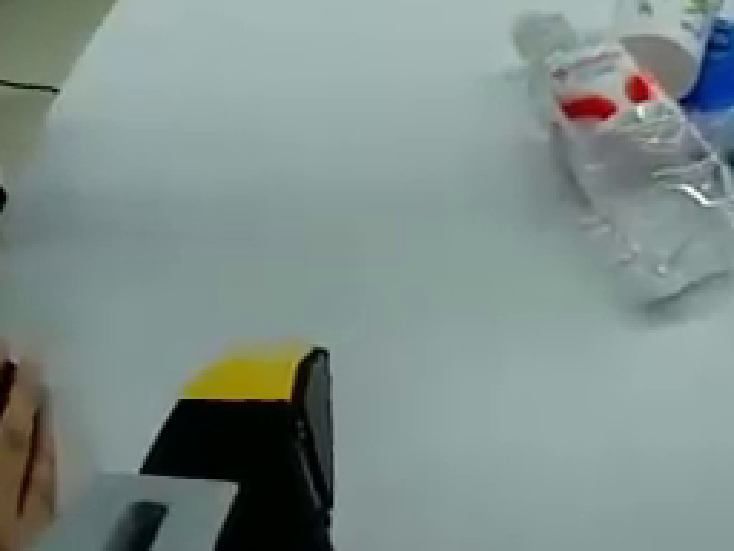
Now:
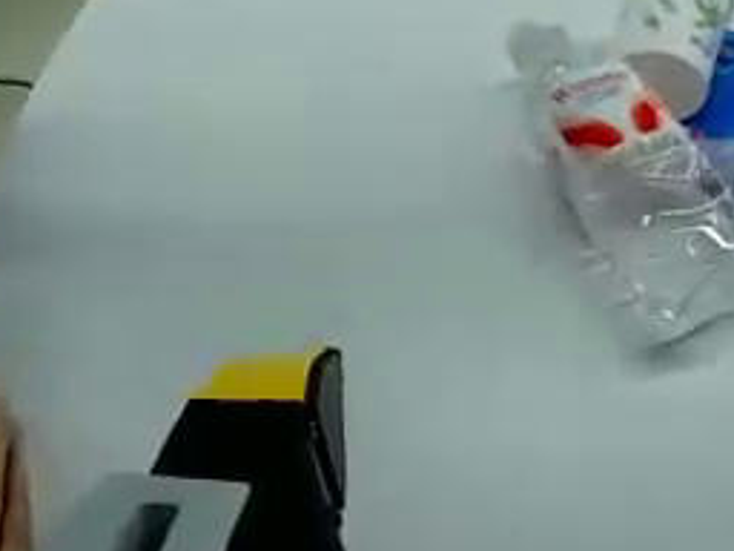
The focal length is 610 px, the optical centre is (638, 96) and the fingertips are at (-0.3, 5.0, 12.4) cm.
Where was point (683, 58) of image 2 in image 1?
[675, 41]
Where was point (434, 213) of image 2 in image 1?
[443, 189]
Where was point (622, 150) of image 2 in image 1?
[617, 119]
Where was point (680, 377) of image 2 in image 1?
[676, 331]
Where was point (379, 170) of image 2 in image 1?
[391, 153]
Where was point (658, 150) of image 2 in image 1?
[650, 119]
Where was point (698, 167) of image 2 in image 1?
[686, 134]
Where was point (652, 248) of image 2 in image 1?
[648, 211]
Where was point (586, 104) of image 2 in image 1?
[583, 80]
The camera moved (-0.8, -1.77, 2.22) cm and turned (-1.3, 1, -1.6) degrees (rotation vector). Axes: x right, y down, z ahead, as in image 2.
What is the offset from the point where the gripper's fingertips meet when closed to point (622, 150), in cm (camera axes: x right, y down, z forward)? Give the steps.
Match in image 1: (617, 119)
Lens distortion: small
With the camera's turn undone = (617, 119) rotated by (1.3, -1, 1.6) degrees = (606, 104)
Shift in y = 104 - 150 = -46 px
Pixels from centre = 104 - 96 = 8 px
Depth = (focal length × move down - pixels from centre × move ahead) / shift = (610 × (-1.77) - 8 × 2.22) / (-46) = (-1079.7 - 17.76) / (-46) = -1097.46 / (-46) = 23.9 cm
Right of the camera = (x - centre x) × depth / focal length = (622 - 638) × 23.9 / 610 = -0.6 cm
Down from the camera = (y - centre y) × depth / focal length = (150 - 96) × 23.9 / 610 = 2.1 cm
Offset = (right, down, depth) - fingertips = (-0.6, 2.1, 23.9) - (-0.3, 5.0, 12.4) = (-0.3, -2.9, 11.5) cm
Between the fingers? no
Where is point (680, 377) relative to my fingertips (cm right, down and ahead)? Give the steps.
Match in image 1: (676, 331)
Lens distortion: too large to triangulate
Depth ≈ 22.6 cm
Right of the camera ≈ 1.7 cm
Down from the camera ≈ 11.2 cm
Offset = (right, down, depth) - fingertips = (1.7, 11.2, 22.6) - (-0.3, 5.0, 12.4) = (2.0, 6.2, 10.2) cm
Between the fingers? no
